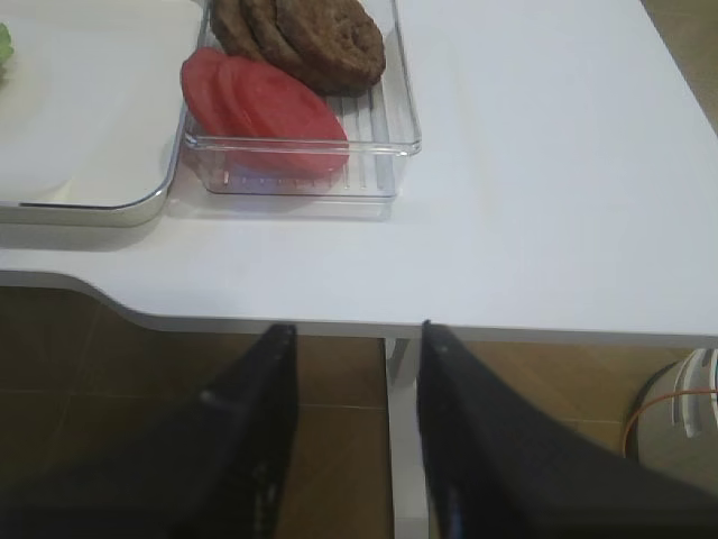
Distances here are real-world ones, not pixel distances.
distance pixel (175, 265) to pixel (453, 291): 6 inches
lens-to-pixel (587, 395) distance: 47 inches
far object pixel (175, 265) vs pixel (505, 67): pixel (505, 67)
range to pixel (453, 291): 13 inches
